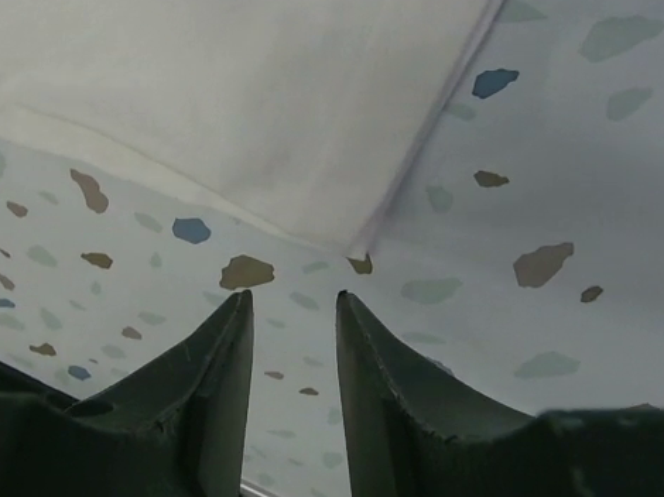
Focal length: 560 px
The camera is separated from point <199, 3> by 14 centimetres.
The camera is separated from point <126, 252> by 22 centimetres.
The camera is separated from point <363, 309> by 13 centimetres.
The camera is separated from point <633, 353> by 18 centimetres.
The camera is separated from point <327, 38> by 14 centimetres.
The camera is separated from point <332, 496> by 30 centimetres.
